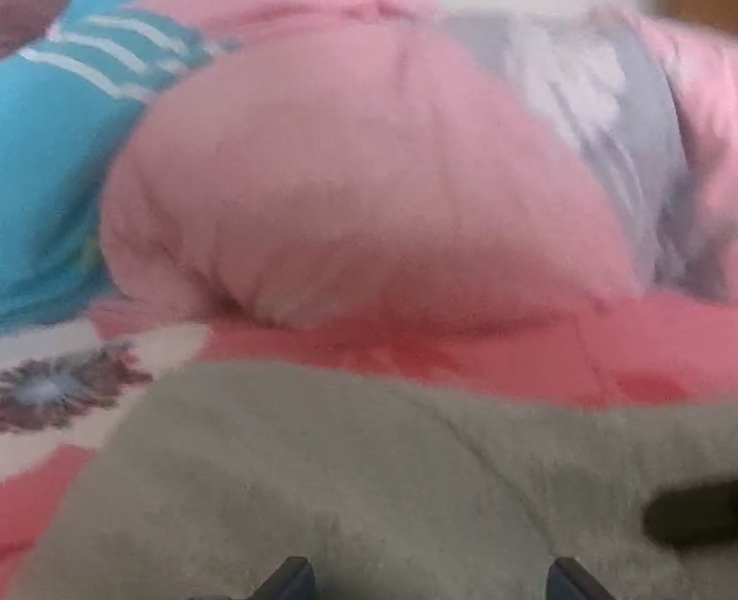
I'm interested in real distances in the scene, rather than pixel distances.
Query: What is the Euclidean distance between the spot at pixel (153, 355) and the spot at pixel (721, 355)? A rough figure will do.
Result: The spot at pixel (153, 355) and the spot at pixel (721, 355) are 16 inches apart.
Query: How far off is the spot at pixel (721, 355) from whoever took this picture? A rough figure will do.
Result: From the lens, the spot at pixel (721, 355) is about 17 inches away.
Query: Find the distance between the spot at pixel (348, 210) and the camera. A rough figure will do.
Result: The spot at pixel (348, 210) is at a depth of 16 inches.
